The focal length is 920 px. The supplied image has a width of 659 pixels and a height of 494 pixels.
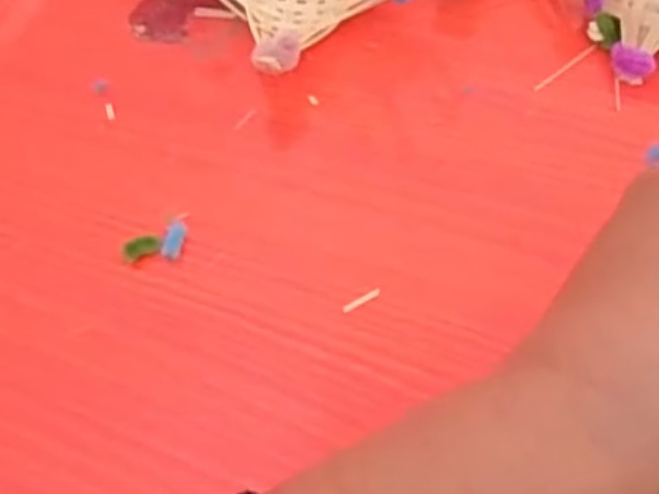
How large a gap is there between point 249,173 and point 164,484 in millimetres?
127

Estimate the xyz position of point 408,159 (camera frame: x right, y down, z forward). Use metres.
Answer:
(0.031, -0.035, 0.363)

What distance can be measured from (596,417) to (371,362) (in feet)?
0.399

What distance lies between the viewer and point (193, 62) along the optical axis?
401mm

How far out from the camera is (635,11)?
369 mm

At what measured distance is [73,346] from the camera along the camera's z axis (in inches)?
12.77

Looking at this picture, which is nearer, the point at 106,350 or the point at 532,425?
the point at 532,425

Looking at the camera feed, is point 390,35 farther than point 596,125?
Yes

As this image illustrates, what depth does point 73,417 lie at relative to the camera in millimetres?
309

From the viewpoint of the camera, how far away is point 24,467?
0.982 feet

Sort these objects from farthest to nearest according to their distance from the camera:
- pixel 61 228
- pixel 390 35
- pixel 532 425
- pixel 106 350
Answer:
pixel 390 35 → pixel 61 228 → pixel 106 350 → pixel 532 425

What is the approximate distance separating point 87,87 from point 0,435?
6.22 inches

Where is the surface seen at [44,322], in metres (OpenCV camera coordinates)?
(-0.100, 0.027, 0.332)

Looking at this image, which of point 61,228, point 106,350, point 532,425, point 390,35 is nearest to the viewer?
point 532,425

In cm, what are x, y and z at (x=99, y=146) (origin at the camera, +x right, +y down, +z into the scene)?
(-9.3, -4.1, 37.9)

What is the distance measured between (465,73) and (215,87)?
10.7 cm

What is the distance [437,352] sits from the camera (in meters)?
0.312

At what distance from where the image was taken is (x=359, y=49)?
1.314 feet

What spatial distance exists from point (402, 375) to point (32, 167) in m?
0.175

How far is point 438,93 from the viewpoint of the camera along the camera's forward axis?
385 mm

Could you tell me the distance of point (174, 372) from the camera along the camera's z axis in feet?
1.034

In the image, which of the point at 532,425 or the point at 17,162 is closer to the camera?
the point at 532,425
